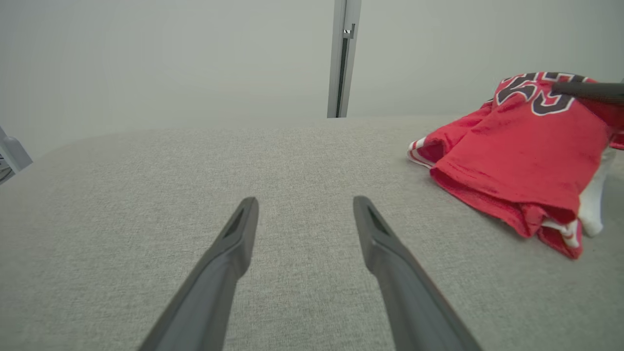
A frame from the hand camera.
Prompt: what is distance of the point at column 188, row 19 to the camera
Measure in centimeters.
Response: 56.6 centimeters

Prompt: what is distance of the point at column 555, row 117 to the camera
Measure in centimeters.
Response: 24.0 centimeters

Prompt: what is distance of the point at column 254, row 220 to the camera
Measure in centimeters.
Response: 9.5 centimeters

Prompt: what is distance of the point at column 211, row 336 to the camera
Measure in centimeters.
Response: 6.0 centimeters

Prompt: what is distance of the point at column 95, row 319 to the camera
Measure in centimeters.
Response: 14.7 centimeters

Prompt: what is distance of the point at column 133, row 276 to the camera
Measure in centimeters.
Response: 16.9 centimeters

